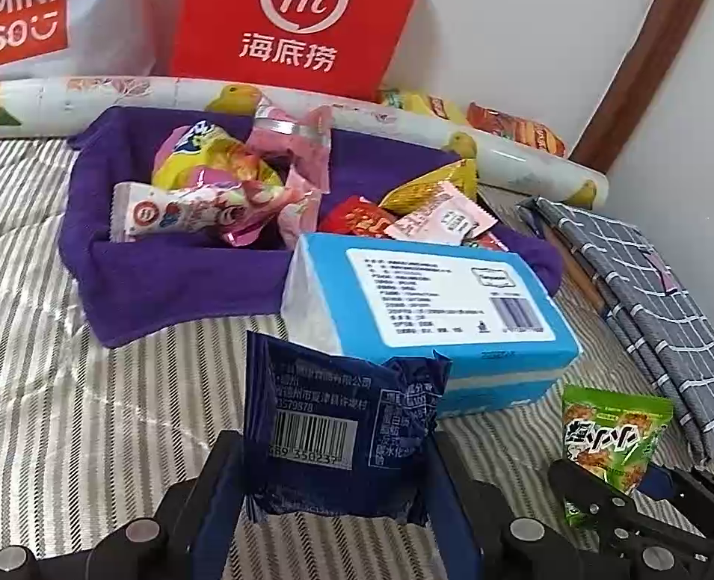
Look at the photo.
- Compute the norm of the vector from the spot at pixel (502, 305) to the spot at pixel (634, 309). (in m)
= 0.22
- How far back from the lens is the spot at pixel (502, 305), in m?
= 0.25
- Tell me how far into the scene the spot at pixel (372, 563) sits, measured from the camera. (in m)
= 0.17
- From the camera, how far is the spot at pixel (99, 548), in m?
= 0.06
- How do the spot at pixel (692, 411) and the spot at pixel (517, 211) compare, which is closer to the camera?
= spot at pixel (692, 411)
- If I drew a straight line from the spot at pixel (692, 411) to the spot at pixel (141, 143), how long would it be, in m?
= 0.52
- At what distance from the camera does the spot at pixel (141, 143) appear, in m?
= 0.34
